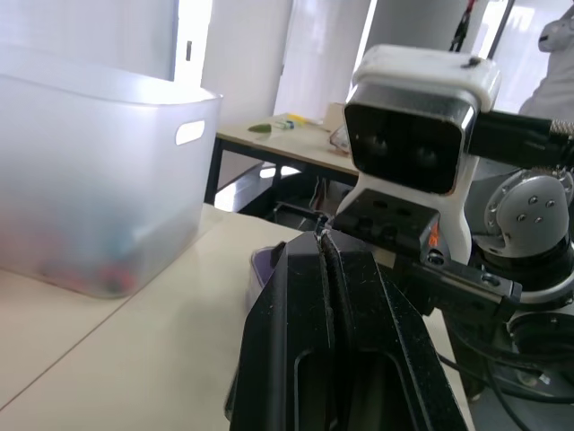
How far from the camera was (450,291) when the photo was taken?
0.13 m

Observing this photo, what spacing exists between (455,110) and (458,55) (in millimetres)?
25

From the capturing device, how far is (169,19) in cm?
106.8

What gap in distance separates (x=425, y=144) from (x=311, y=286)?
77 mm

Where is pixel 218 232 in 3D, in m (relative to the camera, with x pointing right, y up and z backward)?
(-0.120, -0.029, -0.613)

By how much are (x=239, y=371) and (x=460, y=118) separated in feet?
0.31

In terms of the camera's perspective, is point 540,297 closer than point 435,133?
No

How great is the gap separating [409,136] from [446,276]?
0.05 metres

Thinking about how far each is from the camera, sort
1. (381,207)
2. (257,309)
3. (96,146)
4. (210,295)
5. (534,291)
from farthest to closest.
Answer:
(210,295)
(96,146)
(534,291)
(381,207)
(257,309)

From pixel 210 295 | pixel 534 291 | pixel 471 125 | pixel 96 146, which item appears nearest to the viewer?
pixel 471 125

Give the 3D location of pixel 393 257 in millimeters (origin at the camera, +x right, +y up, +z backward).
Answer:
(40, -16, -134)

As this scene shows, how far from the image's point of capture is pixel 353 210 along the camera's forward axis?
14.1 centimetres

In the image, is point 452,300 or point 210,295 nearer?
point 452,300

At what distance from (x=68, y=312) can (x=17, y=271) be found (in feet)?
0.28

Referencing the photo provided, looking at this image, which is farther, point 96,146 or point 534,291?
point 96,146

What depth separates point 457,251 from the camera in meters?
0.15

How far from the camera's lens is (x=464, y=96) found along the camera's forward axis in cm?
11.0

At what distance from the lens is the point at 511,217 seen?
0.22 m

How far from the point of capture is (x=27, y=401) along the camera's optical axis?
27.9cm

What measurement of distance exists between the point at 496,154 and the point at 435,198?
0.03 m

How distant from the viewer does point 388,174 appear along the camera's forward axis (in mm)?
140

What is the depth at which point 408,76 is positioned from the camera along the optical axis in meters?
0.12

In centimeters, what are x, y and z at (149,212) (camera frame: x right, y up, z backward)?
(-15.5, 0.3, -39.6)
